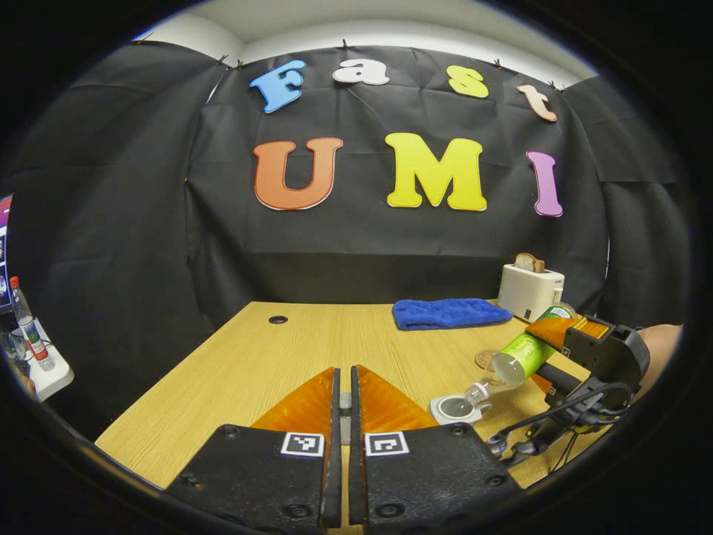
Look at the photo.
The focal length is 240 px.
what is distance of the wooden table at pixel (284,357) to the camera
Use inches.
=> about 16 in
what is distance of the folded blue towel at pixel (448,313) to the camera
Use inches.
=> about 23 in
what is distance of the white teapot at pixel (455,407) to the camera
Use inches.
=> about 8 in
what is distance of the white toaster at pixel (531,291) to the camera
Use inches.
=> about 21 in
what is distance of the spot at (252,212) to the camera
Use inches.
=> about 28 in
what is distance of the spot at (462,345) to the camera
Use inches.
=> about 18 in
